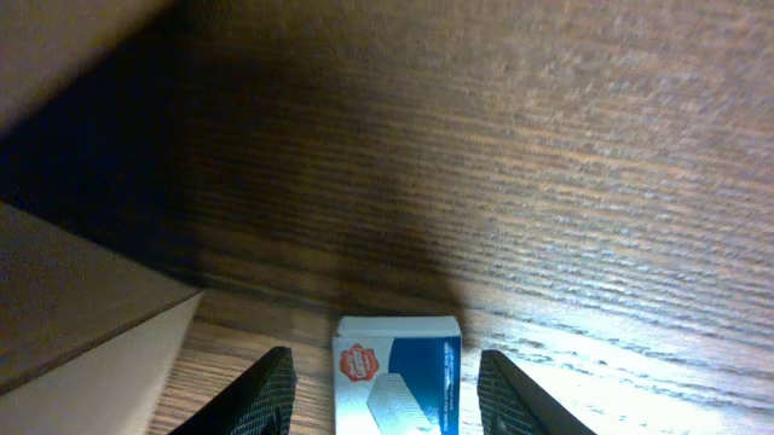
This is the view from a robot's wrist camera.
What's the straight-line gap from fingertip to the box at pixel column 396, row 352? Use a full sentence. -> From the end effector fingertips to the box at pixel column 396, row 352 it is 8 mm.
